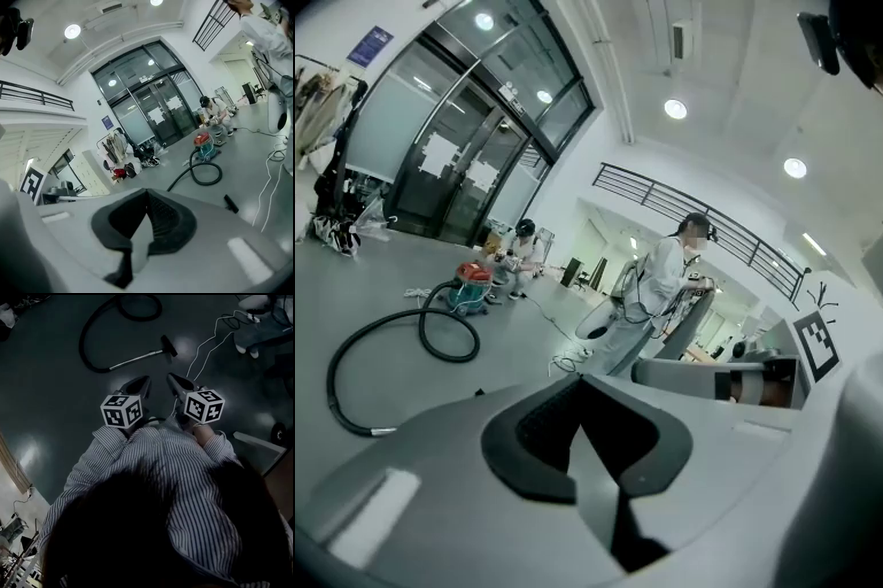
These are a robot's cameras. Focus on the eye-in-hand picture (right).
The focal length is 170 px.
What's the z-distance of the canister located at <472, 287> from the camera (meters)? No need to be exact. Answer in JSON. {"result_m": 1.26}
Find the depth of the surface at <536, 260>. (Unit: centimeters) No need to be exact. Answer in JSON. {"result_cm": 206}
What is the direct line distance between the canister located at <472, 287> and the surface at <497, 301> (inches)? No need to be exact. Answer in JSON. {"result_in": 24}
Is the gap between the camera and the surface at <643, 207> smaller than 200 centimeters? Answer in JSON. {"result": false}
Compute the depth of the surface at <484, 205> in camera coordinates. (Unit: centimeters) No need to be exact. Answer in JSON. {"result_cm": 277}
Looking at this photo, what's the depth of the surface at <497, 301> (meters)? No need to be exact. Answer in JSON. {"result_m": 1.84}
